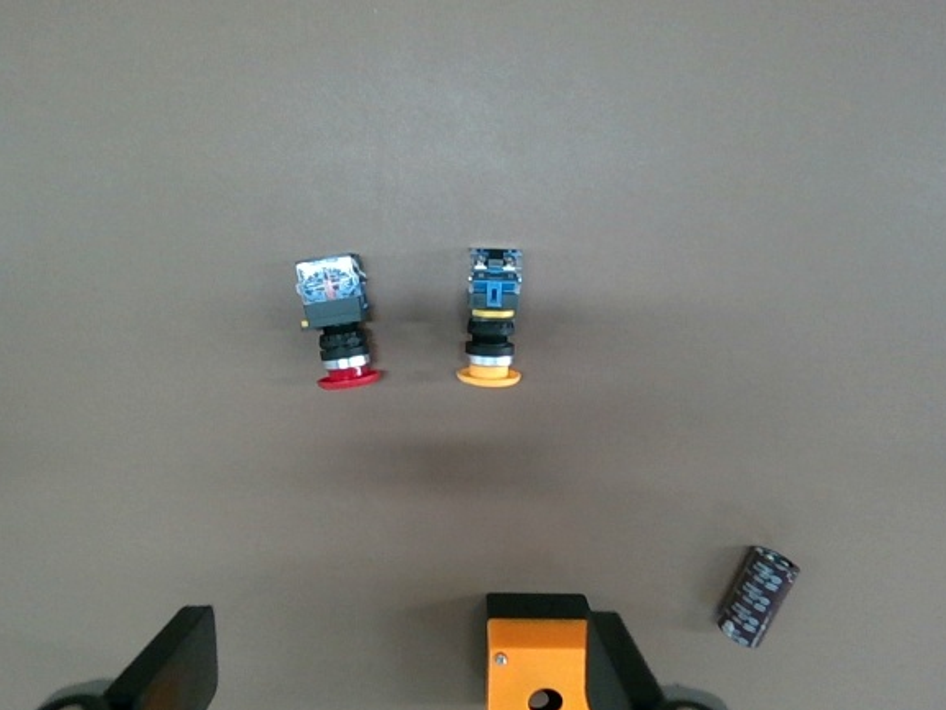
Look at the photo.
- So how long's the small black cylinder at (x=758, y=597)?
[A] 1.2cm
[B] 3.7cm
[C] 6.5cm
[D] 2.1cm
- C
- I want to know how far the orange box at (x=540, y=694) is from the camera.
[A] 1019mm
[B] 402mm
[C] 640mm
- B
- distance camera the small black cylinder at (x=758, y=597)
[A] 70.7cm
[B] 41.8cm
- B
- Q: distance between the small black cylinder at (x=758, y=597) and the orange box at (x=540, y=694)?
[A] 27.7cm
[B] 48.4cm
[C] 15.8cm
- C
